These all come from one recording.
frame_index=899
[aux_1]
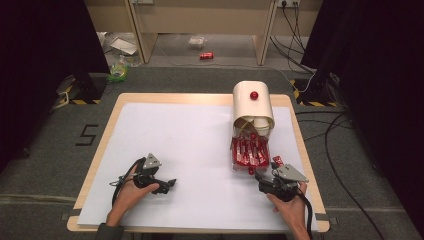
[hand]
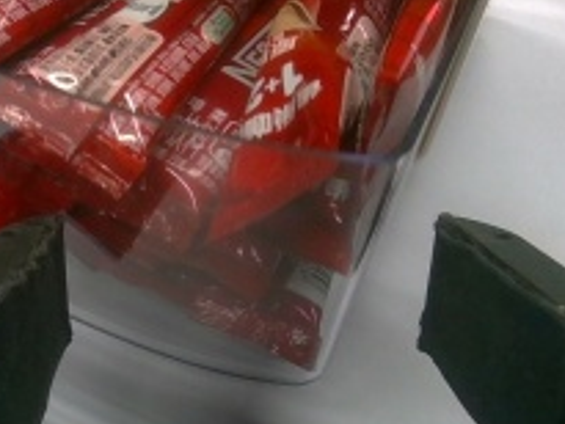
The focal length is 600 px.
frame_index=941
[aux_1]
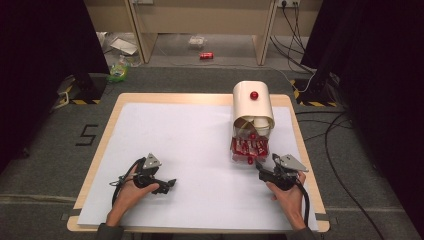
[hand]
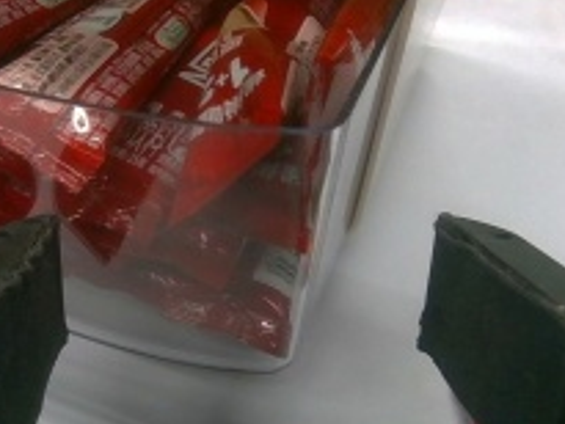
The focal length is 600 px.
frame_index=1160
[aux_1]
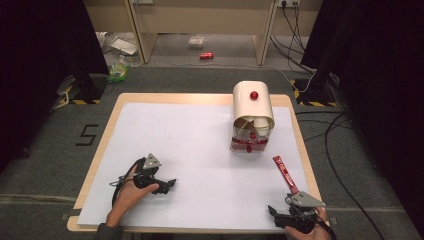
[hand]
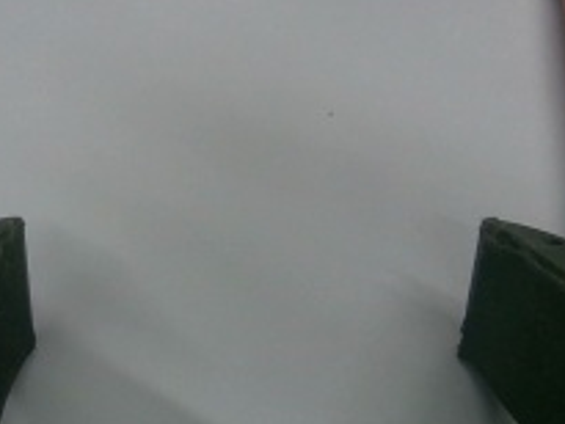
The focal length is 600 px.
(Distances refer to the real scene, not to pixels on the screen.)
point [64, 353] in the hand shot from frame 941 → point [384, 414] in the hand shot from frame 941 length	0.079 m
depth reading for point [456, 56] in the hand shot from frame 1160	0.146 m
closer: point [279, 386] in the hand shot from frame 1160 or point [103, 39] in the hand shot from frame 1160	Point [279, 386] in the hand shot from frame 1160
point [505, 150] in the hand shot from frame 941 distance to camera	0.225 m
